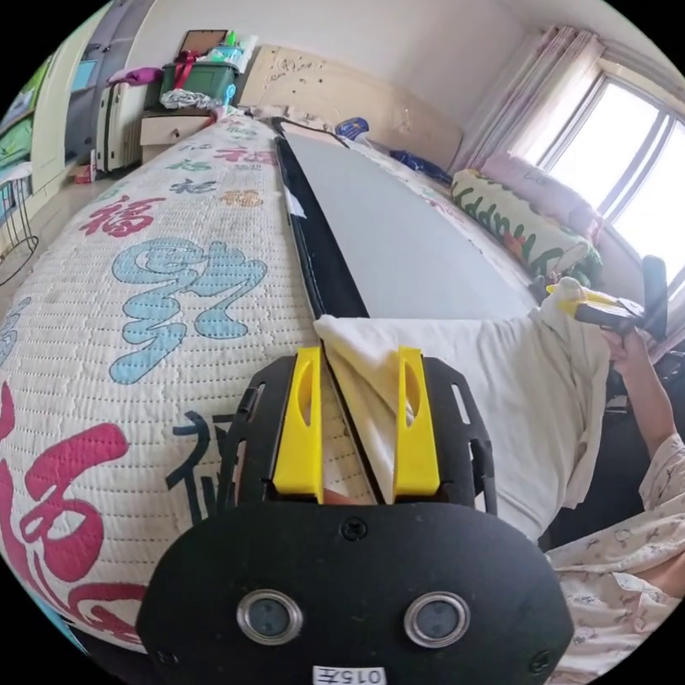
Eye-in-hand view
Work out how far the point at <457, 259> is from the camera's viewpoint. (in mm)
444 mm

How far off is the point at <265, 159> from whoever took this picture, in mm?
517 mm

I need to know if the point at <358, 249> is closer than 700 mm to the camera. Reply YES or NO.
YES

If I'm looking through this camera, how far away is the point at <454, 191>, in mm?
1264 mm

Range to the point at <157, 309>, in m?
0.170 m

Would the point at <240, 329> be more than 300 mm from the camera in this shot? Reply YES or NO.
NO

